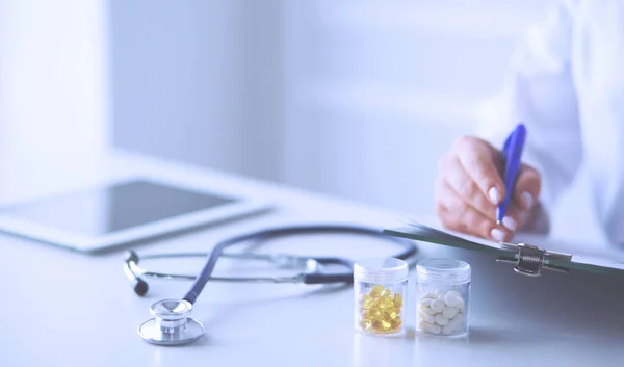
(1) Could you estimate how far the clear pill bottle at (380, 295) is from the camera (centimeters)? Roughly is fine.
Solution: 112 centimeters
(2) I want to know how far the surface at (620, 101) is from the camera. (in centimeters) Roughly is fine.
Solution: 156 centimeters
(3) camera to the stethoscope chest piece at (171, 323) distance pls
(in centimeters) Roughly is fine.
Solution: 110 centimeters
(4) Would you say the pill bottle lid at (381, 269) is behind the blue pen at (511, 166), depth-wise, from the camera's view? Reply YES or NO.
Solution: NO
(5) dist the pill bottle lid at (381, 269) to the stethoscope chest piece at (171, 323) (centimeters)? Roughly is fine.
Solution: 17 centimeters
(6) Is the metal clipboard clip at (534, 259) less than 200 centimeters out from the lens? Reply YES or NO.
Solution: YES
